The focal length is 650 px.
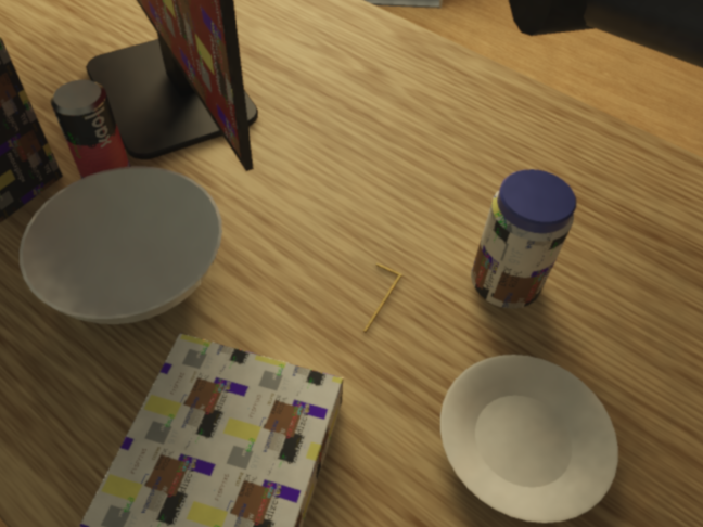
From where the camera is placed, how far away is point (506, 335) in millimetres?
639

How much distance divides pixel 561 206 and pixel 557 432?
198mm

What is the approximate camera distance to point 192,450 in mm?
507

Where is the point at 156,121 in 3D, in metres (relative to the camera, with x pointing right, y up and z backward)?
(-0.240, 0.174, -0.797)

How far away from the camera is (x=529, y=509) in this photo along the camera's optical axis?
1.713ft

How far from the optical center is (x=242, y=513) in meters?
0.479

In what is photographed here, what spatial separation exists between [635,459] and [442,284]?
237 millimetres

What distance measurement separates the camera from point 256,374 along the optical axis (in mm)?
549

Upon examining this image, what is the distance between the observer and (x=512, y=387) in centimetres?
59.7

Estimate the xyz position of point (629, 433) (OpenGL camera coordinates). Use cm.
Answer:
(24.7, -15.1, -58.2)

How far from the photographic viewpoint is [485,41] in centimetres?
230.8

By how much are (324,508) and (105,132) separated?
1.378ft

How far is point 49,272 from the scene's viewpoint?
0.627 m

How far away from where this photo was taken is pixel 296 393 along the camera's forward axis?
1.771 ft

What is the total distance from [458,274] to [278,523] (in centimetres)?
31.9

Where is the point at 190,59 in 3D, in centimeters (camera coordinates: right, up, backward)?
(-16.2, 20.5, -65.1)
